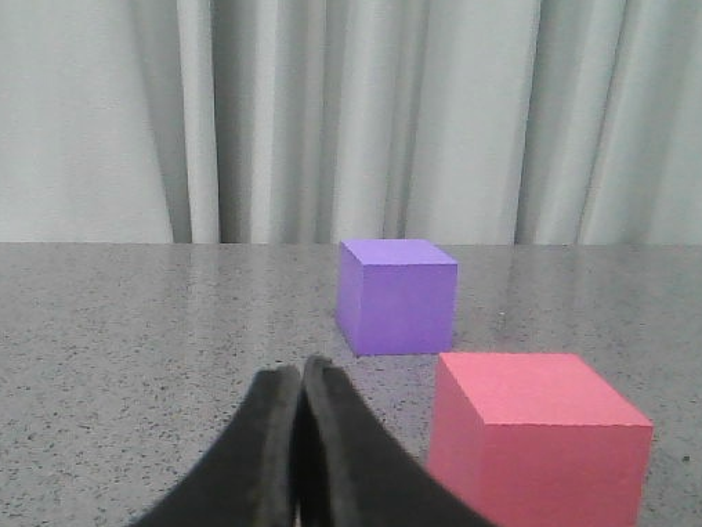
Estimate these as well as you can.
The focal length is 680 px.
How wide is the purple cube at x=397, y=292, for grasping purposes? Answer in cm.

8.0 cm.

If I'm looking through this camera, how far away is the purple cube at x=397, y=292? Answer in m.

0.412 m.

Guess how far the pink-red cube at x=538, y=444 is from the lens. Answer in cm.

23.4 cm.

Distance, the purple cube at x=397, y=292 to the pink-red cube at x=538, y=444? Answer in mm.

185 mm.

